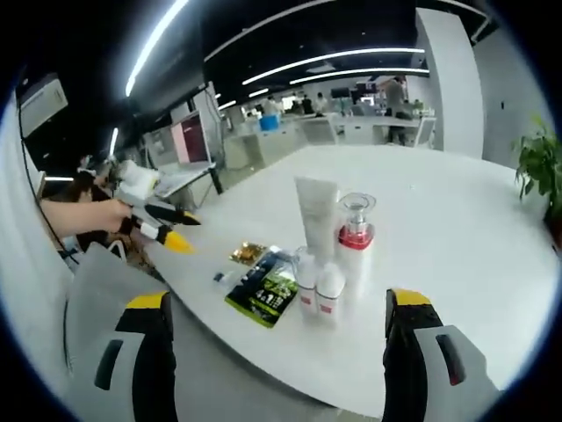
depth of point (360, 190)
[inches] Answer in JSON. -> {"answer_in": 21.2}
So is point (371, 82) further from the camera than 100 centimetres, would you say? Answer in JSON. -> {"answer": true}
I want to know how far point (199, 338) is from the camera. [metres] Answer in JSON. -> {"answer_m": 0.242}
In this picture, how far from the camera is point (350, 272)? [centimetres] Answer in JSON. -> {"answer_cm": 20.7}
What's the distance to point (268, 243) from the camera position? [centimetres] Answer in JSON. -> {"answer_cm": 42.3}
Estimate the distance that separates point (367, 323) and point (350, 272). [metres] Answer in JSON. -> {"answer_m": 0.091}
